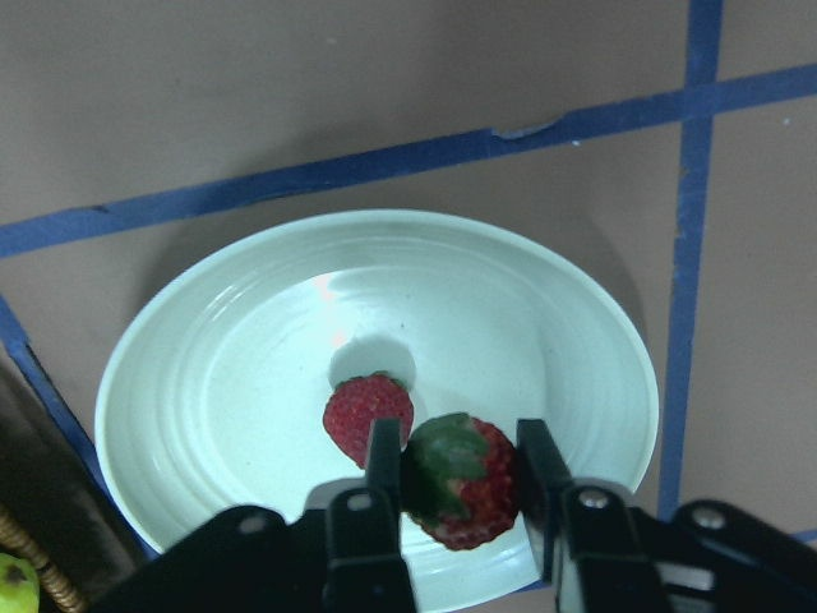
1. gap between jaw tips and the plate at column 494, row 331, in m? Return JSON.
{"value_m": 0.060}
